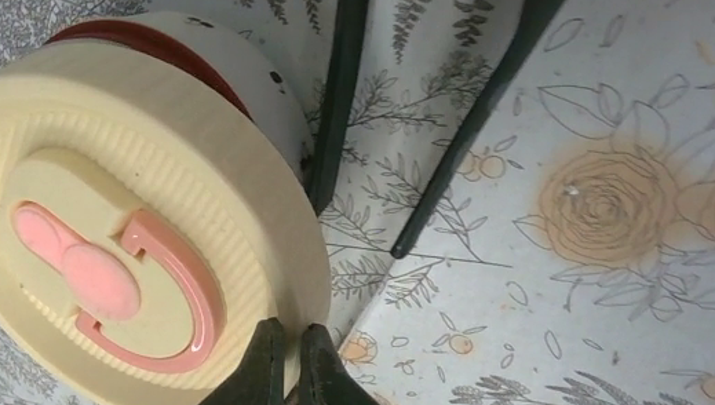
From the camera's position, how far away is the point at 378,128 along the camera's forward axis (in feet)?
0.714

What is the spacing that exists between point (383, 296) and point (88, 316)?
119 millimetres

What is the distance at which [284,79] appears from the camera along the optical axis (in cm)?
22.2

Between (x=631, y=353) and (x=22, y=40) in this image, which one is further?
(x=22, y=40)

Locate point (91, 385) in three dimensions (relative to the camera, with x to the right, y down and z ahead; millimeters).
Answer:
(-84, 58, 177)

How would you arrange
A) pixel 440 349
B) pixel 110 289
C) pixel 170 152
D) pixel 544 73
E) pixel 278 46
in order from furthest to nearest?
pixel 440 349, pixel 278 46, pixel 544 73, pixel 110 289, pixel 170 152

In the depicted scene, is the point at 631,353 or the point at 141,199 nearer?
the point at 141,199

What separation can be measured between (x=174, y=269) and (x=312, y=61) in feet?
0.341

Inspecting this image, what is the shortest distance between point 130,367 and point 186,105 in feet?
0.300

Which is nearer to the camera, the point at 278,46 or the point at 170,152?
the point at 170,152

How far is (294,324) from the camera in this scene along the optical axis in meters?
0.136

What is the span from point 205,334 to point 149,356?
0.026 metres

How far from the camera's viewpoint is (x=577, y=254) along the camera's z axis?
8.31 inches

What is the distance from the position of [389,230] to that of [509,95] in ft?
0.217

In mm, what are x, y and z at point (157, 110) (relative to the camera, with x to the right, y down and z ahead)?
(-42, -19, 123)

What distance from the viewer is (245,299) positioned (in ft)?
0.476

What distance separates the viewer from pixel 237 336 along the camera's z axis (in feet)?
0.503

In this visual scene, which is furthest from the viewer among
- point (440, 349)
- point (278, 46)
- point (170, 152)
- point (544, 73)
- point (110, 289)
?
point (440, 349)

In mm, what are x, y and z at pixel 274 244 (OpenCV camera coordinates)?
(-18, 9, 129)

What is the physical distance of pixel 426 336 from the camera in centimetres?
24.5

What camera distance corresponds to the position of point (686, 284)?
0.203 meters

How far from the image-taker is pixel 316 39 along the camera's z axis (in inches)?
8.37

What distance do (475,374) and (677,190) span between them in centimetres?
10.2
